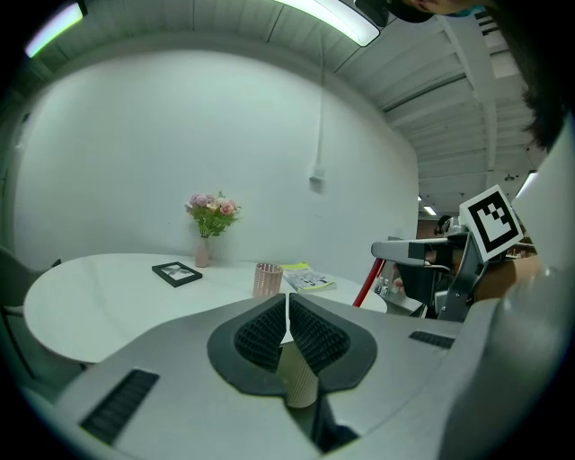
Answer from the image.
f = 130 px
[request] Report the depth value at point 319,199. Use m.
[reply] 0.894 m.
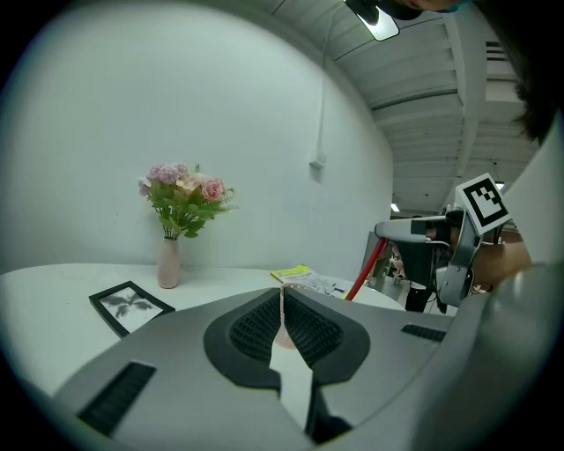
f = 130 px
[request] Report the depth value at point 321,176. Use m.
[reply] 0.752 m.
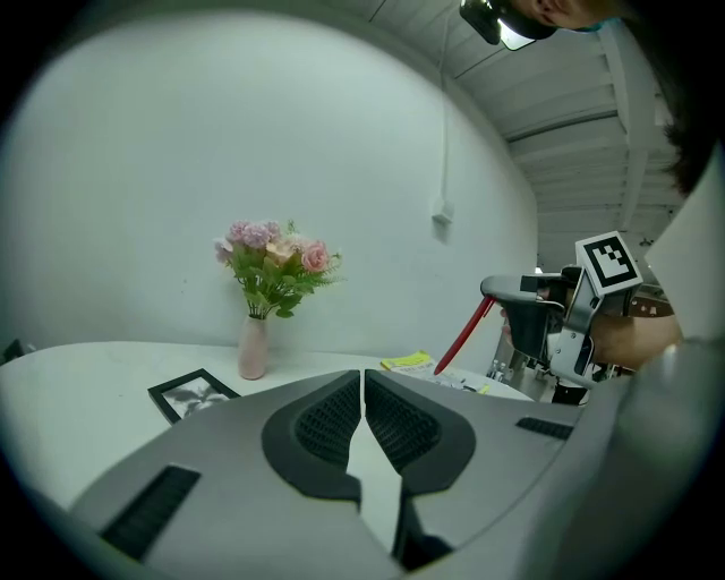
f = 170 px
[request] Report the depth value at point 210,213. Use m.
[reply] 0.321 m.
